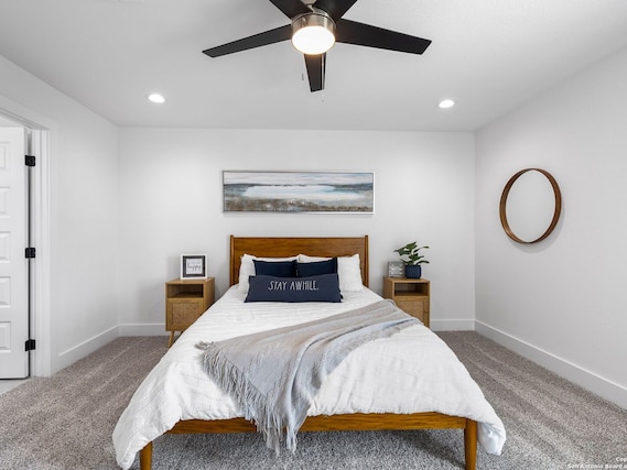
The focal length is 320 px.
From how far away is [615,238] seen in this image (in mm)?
2330

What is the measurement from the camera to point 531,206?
3113 mm

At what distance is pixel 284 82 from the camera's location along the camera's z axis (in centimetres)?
272

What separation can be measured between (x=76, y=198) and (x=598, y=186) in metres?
4.58

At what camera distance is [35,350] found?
2.73 meters

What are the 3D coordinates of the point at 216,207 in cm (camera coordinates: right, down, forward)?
(-120, -34, 390)

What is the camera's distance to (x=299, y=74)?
103 inches

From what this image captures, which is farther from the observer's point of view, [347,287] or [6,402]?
[347,287]

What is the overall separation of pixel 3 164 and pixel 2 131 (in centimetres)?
28

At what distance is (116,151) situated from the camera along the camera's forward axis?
3.79 meters

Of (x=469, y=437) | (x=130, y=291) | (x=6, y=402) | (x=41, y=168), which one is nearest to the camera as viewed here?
(x=469, y=437)

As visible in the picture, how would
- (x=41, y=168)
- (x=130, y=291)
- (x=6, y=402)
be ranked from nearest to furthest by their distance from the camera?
(x=6, y=402) < (x=41, y=168) < (x=130, y=291)

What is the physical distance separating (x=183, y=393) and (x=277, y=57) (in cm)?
230

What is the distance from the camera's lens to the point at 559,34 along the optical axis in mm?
2094

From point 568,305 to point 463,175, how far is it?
1922 millimetres

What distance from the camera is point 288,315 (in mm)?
2425

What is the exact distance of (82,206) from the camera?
10.5 feet

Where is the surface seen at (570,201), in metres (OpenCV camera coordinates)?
(2.16, -0.28, 2.70)

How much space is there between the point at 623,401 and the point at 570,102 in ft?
7.64

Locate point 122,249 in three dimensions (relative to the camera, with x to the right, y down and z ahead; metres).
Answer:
(-2.32, 0.17, 3.82)

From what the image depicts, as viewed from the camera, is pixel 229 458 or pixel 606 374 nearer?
pixel 229 458

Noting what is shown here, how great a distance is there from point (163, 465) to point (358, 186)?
3.23 metres
